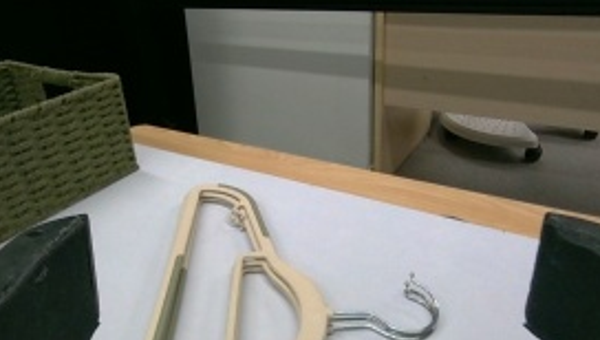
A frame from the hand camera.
Which is nearer to us in this shot, pixel (x=539, y=115) or pixel (x=34, y=124)?

pixel (x=34, y=124)

Which is nearer to us in this shot, pixel (x=356, y=80) or pixel (x=455, y=255)?

pixel (x=455, y=255)

Camera distance of pixel (x=362, y=18)? Use centimetres.

151

How far is pixel (x=301, y=91) to pixel (x=356, y=80)? Use centimetres.

22

please estimate depth for pixel (x=301, y=91)
Use centimetres.

173

Is pixel (x=276, y=25) more than 88 cm from where the picture was taken?

Yes.

How much is the distance from pixel (x=34, y=124) to pixel (x=276, y=25)? Use centimetres.

128

